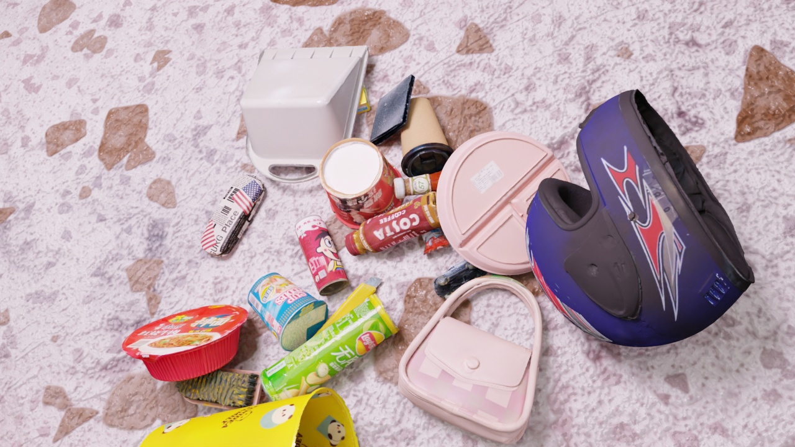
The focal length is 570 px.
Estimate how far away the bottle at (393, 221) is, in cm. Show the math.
Edges: (345, 245), (436, 208)
Actual span parallel to the image plane ≈ 16.1 cm
Span in pixels = √((436 - 345)² + (245 - 208)²) = 98 px
Distance from the camera = focal length · actual span / span in pixels = 570 · 16.1 / 98 = 93.6 cm
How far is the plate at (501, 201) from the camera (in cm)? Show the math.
Edges: (523, 134), (468, 262)
Actual span parallel to the image plane ≈ 21.5 cm
Span in pixels = √((523 - 468)² + (262 - 134)²) = 139 px
Distance from the camera = focal length · actual span / span in pixels = 570 · 21.5 / 139 = 88.2 cm
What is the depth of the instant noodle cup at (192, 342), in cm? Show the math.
Edges: (122, 349), (248, 313)
Actual span parallel to the image plane ≈ 20.7 cm
Span in pixels = √((248 - 122)² + (349 - 313)²) = 131 px
Distance from the camera = focal length · actual span / span in pixels = 570 · 20.7 / 131 = 90.1 cm
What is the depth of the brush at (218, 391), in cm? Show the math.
Edges: (180, 394), (261, 383)
Actual span parallel to the image plane ≈ 12.9 cm
Span in pixels = √((261 - 180)² + (394 - 383)²) = 82 px
Distance from the camera = focal length · actual span / span in pixels = 570 · 12.9 / 82 = 89.7 cm
